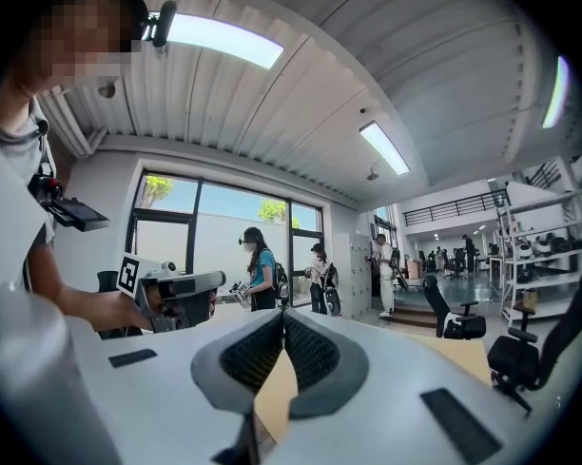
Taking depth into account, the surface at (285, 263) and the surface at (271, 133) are 2.20 m apart.
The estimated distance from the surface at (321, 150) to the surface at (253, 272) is 1.98 m.
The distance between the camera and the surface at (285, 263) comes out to 2.75 m.
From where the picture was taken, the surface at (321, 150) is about 2.04 m away.
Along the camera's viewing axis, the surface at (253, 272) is 1.46 m out.
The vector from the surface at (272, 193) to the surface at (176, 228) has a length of 1.77 m.
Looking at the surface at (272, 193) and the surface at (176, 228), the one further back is the surface at (272, 193).
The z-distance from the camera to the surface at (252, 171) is 2.14 m.
